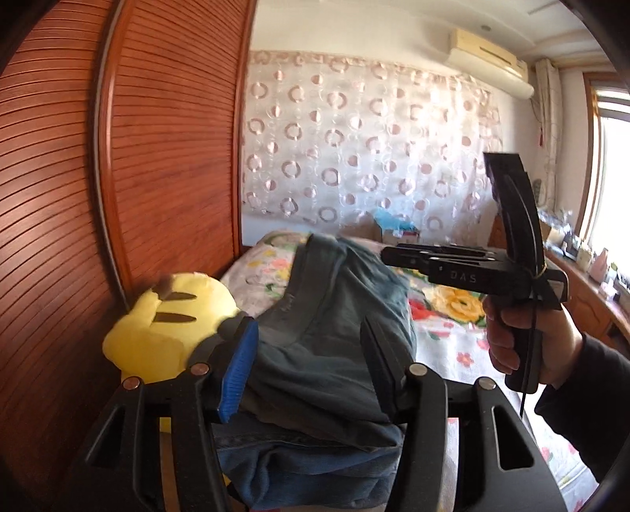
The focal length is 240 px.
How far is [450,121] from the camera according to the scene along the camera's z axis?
4.647ft

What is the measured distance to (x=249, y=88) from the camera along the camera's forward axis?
149.9 centimetres

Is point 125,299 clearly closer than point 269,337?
No

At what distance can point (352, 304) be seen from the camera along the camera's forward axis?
226mm

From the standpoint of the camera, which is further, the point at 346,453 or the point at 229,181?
the point at 229,181

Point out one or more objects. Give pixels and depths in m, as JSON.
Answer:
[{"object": "yellow plush toy", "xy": [169, 327], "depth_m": 0.388}, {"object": "pants", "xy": [331, 347], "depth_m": 0.189}]

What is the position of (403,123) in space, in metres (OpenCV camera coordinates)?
(0.713, -1.068, 1.508)

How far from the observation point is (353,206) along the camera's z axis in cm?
185.5

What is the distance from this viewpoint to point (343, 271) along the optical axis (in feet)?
0.797

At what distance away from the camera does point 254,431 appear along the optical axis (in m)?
0.129

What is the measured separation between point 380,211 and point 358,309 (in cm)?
176.8

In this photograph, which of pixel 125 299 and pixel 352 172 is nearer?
pixel 125 299

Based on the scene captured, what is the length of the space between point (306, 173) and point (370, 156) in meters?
0.516

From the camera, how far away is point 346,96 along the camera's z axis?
147.8 centimetres

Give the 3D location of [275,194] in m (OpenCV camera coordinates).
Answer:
(-0.273, -0.567, 1.893)

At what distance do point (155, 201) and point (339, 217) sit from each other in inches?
60.65

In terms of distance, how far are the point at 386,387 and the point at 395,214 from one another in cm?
194.0

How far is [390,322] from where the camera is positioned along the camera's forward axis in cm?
21.3
